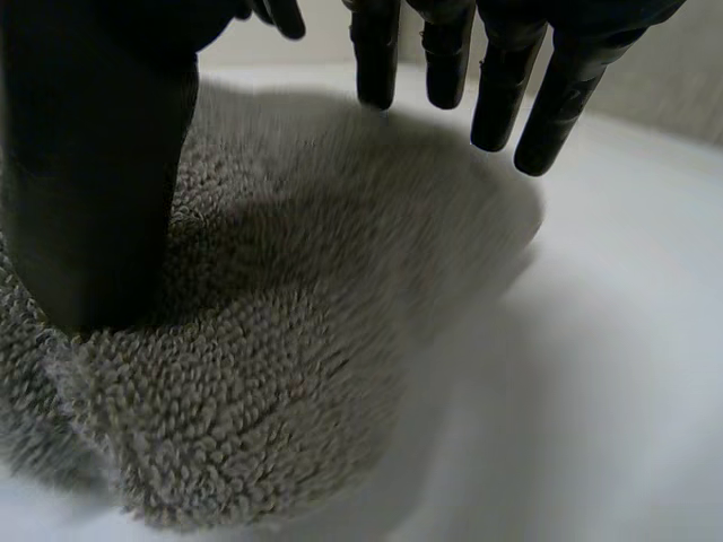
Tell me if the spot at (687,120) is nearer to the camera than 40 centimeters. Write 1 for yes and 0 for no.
0

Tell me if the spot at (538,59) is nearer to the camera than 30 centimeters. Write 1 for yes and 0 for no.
0

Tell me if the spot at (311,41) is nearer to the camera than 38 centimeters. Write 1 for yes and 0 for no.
0

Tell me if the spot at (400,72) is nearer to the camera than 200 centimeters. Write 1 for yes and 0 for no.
1

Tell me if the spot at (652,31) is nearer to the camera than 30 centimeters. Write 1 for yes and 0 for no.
0

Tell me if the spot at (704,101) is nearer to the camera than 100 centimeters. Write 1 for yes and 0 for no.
1

